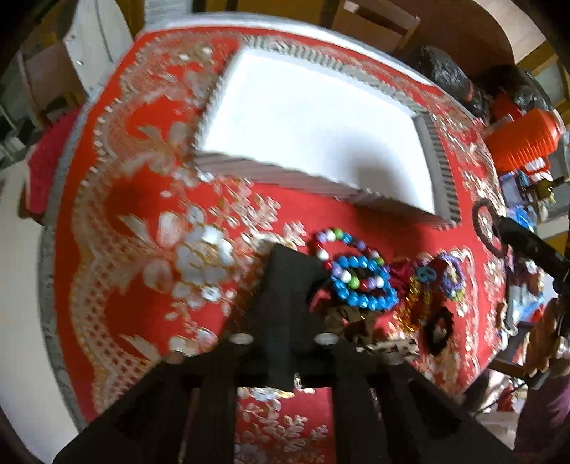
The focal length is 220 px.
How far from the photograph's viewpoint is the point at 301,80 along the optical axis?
0.815 ft

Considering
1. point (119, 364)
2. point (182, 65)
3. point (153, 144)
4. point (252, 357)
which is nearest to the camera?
point (252, 357)

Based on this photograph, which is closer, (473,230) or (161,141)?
(161,141)

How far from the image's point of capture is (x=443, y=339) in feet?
0.708

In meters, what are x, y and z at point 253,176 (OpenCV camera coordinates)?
(-0.028, -0.055, 0.184)

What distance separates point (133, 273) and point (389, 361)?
18.6cm

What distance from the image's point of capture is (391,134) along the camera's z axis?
0.898 feet

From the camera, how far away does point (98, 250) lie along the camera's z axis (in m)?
0.141

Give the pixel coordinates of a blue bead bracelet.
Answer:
(363,286)

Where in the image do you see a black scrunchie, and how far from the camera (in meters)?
(438, 328), 0.224 meters

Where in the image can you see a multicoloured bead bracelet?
(338, 237)

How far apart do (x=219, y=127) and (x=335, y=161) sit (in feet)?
0.427

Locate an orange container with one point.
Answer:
[520,143]

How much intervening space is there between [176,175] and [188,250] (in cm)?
7.1

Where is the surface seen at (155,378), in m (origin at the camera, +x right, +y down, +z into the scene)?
(-0.045, 0.047, 0.054)

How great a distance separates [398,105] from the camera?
0.967ft

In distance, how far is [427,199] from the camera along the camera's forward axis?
26.4 cm

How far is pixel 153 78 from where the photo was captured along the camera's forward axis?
19.1 centimetres

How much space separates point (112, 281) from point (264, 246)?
0.460 ft

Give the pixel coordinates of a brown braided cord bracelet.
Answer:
(479,228)

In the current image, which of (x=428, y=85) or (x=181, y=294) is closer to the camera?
(x=181, y=294)

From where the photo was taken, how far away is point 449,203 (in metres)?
0.249
